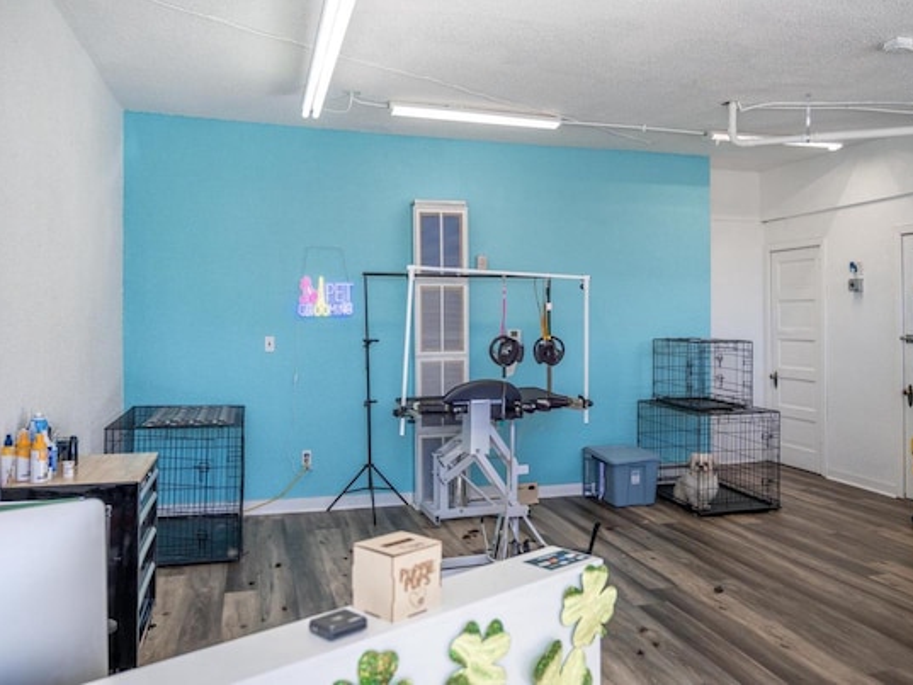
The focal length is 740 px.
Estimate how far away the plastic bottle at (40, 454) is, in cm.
300.2
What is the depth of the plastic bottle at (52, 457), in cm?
311.7
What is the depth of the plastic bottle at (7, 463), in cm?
293.2
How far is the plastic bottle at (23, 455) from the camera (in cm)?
297.1
